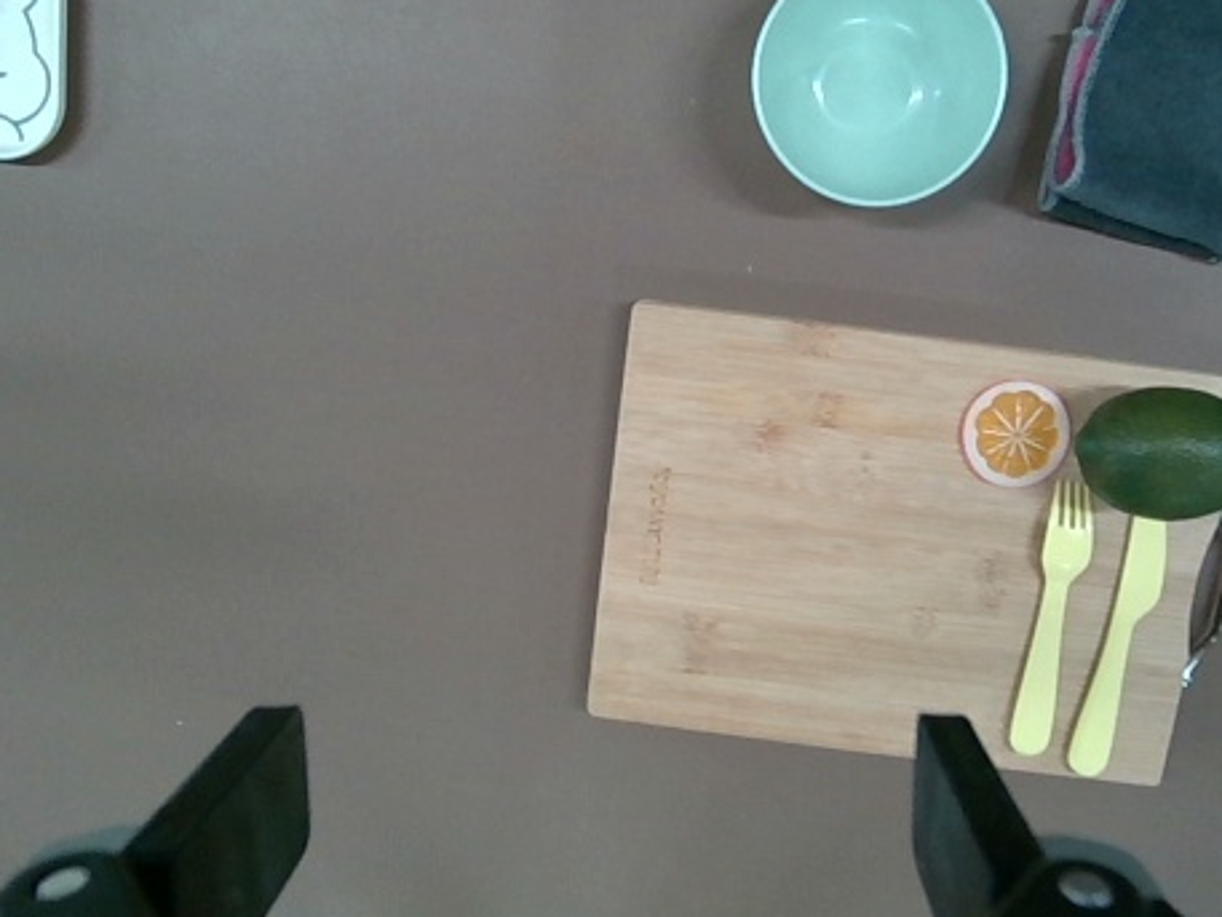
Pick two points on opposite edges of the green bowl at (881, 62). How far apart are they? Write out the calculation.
True size ≈ 12.0 cm
Edges: (752, 76), (1006, 76)
Apparent size = 1006 - 752 = 254 px
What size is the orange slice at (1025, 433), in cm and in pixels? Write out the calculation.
True size ≈ 5.6 cm
Edges: (961, 433), (1068, 433)
Apparent size = 1068 - 961 = 107 px
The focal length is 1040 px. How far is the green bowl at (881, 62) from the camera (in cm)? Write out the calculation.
Distance from the camera = focal length * true size / apparent size = 1040 * 12.0 / 254 = 49.1 cm
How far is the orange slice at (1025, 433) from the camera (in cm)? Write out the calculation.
Distance from the camera = focal length * true size / apparent size = 1040 * 5.6 / 107 = 54.4 cm
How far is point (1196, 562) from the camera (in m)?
0.56
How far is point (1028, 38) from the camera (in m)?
0.53
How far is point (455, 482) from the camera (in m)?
0.58
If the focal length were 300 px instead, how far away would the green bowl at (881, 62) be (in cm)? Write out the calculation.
Distance from the camera = focal length * true size / apparent size = 300 * 12.0 / 254 = 14.2 cm
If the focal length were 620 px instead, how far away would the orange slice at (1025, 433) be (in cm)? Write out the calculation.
Distance from the camera = focal length * true size / apparent size = 620 * 5.6 / 107 = 32.4 cm
